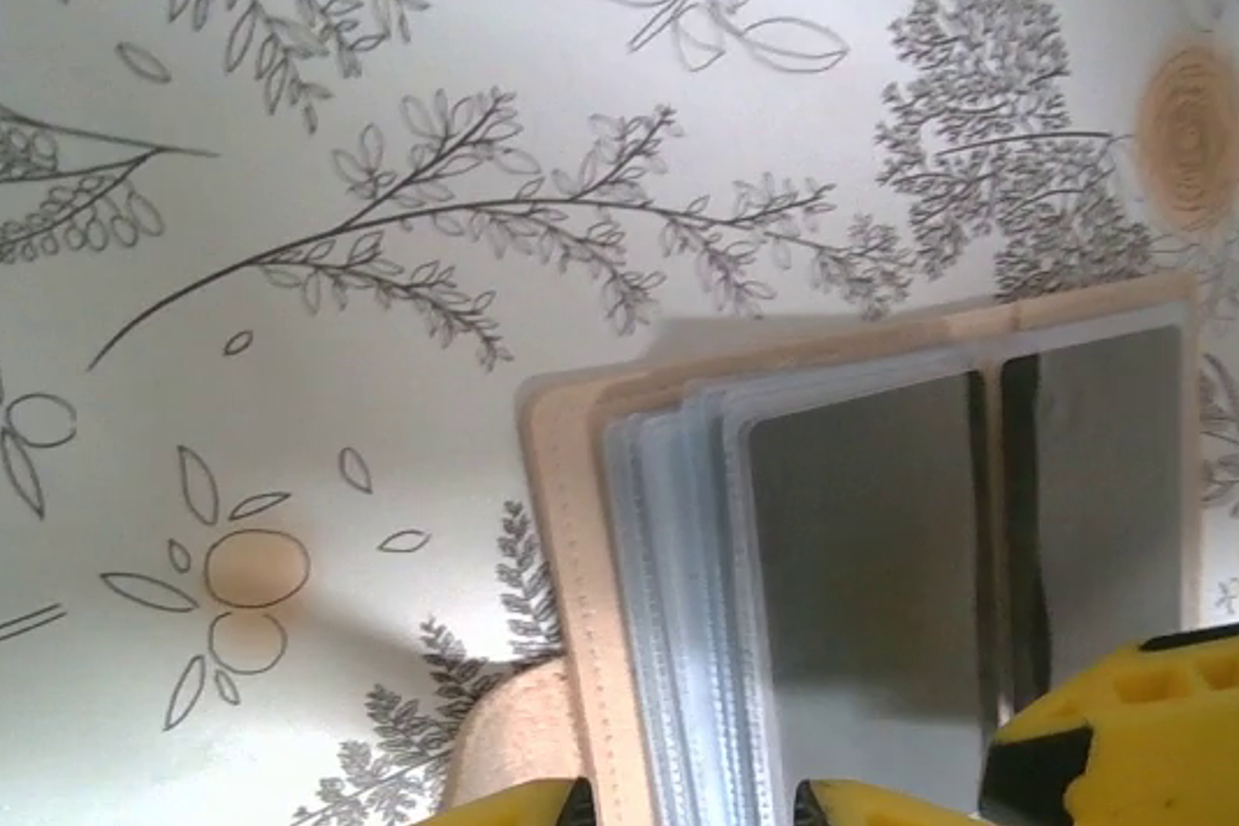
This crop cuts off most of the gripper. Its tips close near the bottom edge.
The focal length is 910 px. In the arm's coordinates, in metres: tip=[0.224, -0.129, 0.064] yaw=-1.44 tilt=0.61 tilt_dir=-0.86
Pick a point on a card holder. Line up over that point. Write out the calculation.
Card holder: pixel (771, 555)
Where the gripper would land: (516, 671)
Gap right in the picture ≈ 0.043 m
Gap up in the picture ≈ 0.014 m
Picture right, in the arm's axes = (cos(yaw), sin(yaw)) = (cos(-1.44), sin(-1.44)) = (0.130, -0.991)
Picture up, in the arm's axes = (-sin(yaw), cos(yaw)) = (0.991, 0.130)
Move = gap right · picture right + gap up · picture up = 0.043 · (0.130, -0.991) + 0.014 · (0.991, 0.130) = (0.019, -0.041) m
New position = tip + move = (0.224, -0.129) + (0.019, -0.041) = (0.243, -0.170) m
Length of the move = √(0.019² + (-0.041)²) = 0.045 m
Already lined up (within 0.02 m)? 0.045 ≥ 0.02, so no
